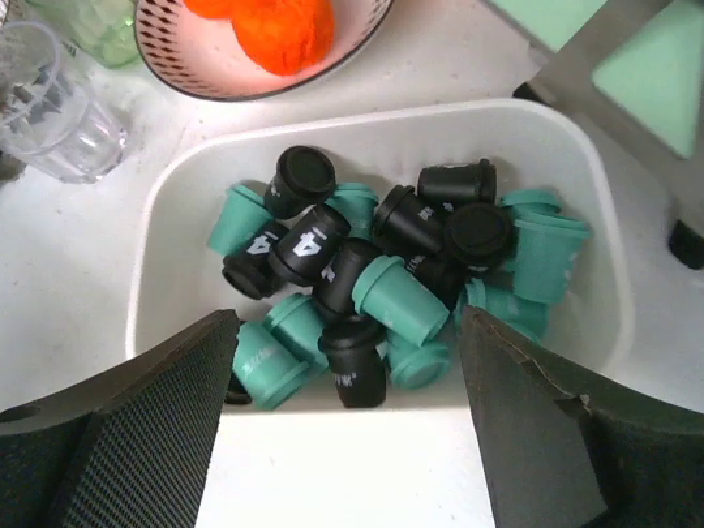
The breadth of the green cup at column 389, row 293 is about 0.03 metres.
Along the camera's viewing axis, the green cup at column 389, row 293 is 0.25 metres out.
The maximum extent of the green cup at column 389, row 293 is roughly 0.05 metres.
